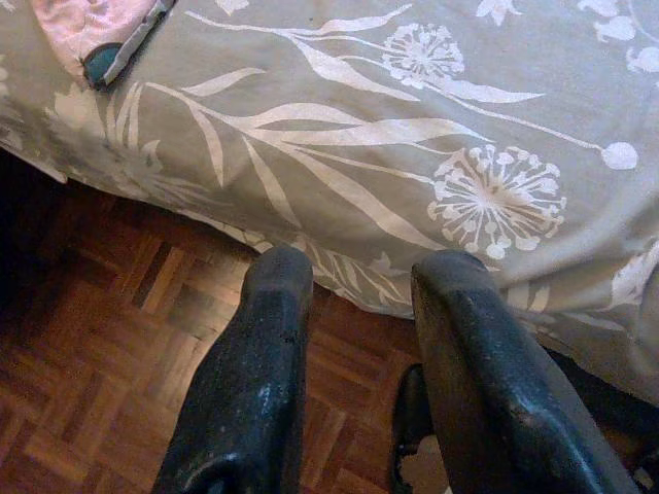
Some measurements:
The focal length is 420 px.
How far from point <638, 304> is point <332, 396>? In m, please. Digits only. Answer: 0.510
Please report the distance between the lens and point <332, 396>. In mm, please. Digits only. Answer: 676
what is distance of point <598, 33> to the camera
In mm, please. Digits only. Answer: 280
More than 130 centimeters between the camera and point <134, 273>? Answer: nope
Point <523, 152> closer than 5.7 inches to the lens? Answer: nope
